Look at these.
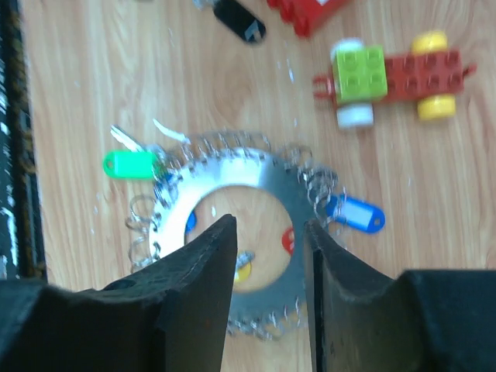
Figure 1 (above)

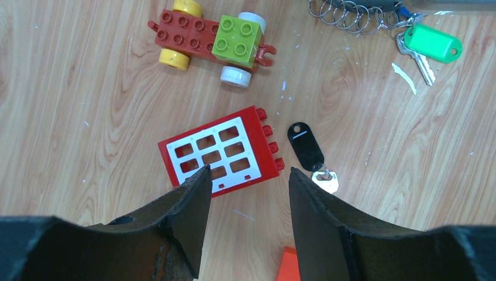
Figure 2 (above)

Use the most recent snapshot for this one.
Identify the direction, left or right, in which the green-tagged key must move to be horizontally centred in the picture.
left
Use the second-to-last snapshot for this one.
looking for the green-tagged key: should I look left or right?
left
